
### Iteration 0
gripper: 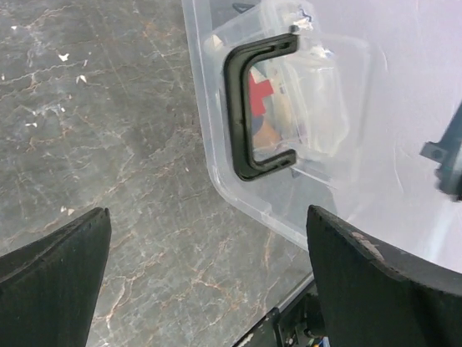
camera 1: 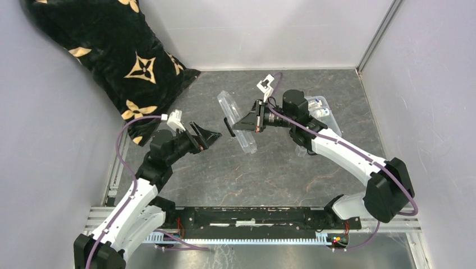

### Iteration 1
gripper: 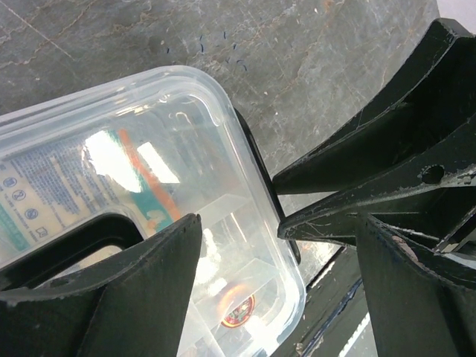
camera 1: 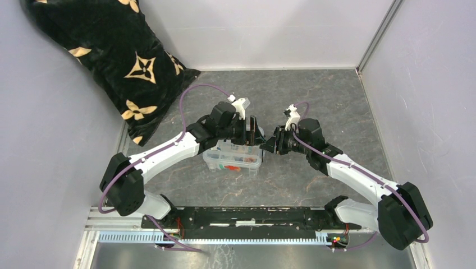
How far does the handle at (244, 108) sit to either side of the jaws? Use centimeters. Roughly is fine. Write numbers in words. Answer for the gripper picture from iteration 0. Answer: Right by two centimetres.
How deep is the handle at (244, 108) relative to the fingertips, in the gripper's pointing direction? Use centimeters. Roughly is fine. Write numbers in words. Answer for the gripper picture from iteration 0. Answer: Six centimetres.
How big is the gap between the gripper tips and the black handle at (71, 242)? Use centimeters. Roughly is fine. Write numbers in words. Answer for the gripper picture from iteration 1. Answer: Eight centimetres.
